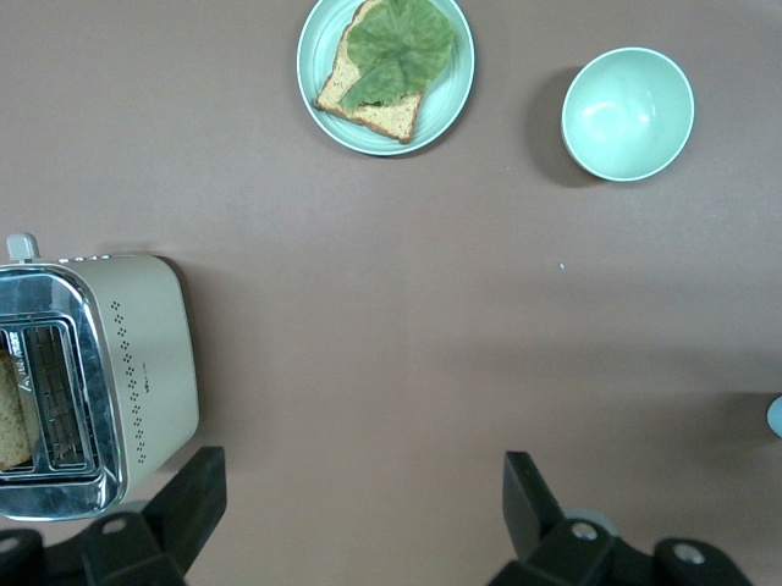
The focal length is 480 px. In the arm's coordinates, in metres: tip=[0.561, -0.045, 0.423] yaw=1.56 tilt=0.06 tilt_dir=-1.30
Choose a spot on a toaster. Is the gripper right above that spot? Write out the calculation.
Toaster: at (95, 348)
Spot straight below the gripper: (406, 312)
Gap right in the image ≈ -0.278 m
Gap up in the image ≈ -0.006 m
Image right, in the arm's axes = (cos(yaw), sin(yaw)) = (cos(1.56), sin(1.56)) = (0.011, 1.000)
Image up, in the arm's axes = (-sin(yaw), cos(yaw)) = (-1.000, 0.011)
Move = gap right × image right + gap up × image up = -0.278 × (0.011, 1.000) + (-0.006) × (-1.000, 0.011) = (0.003, -0.278) m
Goal = tip + move = (0.561, -0.045) + (0.003, -0.278) = (0.564, -0.323) m
Distance to move = √(0.003² + (-0.278)²) = 0.278 m
Lined up (within 0.02 m)? 0.278 ≥ 0.02, so no
